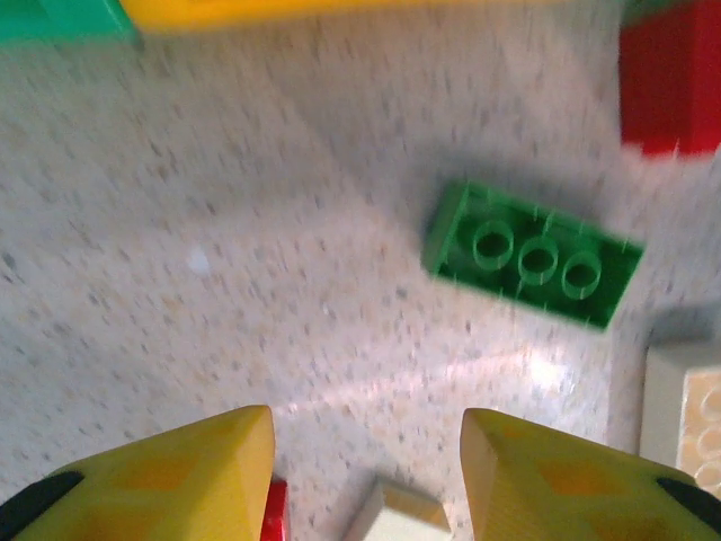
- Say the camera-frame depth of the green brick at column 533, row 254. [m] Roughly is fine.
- 0.14 metres.
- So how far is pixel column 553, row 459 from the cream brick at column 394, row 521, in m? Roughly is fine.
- 0.12 metres.
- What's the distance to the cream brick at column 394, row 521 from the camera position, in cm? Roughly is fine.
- 17 centimetres.
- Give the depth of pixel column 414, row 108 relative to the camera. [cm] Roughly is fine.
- 15 centimetres.
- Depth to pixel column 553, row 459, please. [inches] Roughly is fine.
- 3 inches.
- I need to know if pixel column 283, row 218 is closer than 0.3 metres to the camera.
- Yes.
